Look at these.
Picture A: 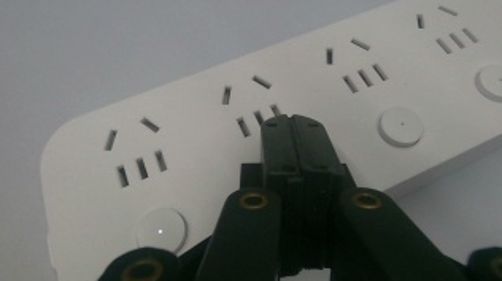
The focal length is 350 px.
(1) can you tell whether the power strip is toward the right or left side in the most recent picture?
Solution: right
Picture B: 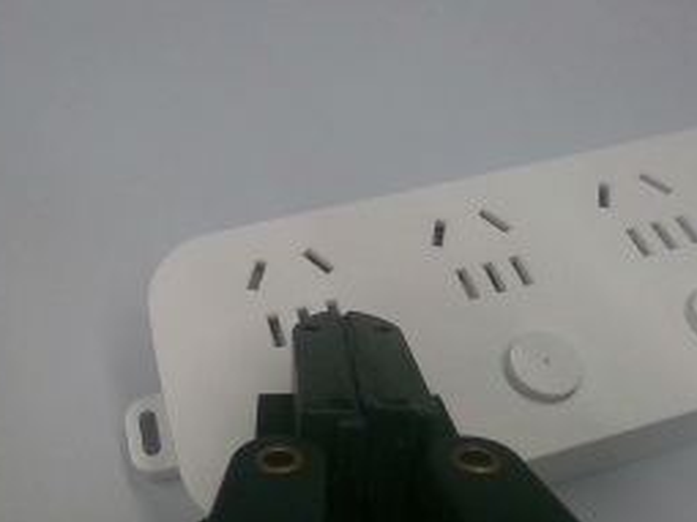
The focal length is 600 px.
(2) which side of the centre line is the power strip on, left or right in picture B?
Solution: right
